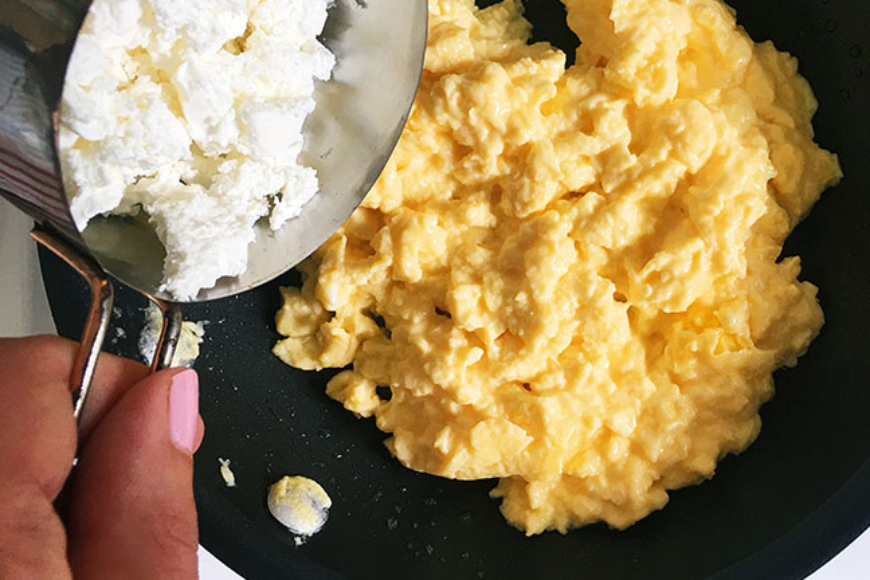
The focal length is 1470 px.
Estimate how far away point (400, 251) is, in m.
0.365
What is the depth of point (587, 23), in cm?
37.9
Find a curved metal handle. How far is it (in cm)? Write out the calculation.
Position in the image: (104, 316)
Edge pixels: (46, 224), (151, 369)
Size in pixels = √((151 − 46)² + (369 − 224)²) = 179 px
Physical size ≈ 3.9 cm
Distance = focal length × physical size ÷ size in pixels = 1470 × 3.9 ÷ 179 = 32.0 cm
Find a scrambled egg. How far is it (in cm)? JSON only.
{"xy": [571, 242], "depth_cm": 36.2}
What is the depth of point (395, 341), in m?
0.375
